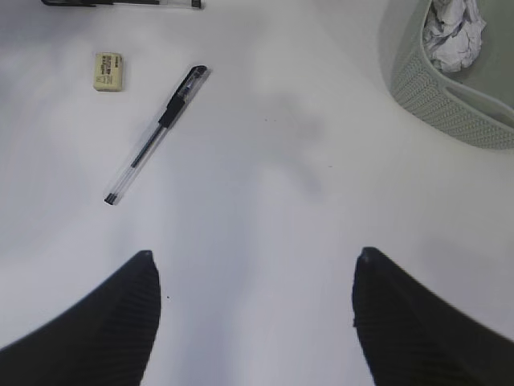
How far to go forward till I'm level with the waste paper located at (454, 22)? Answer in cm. Approximately 25.9 centimeters
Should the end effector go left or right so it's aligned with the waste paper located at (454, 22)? Right
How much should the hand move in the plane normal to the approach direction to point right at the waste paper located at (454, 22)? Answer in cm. Right by 17.6 centimeters; up by 5.4 centimeters
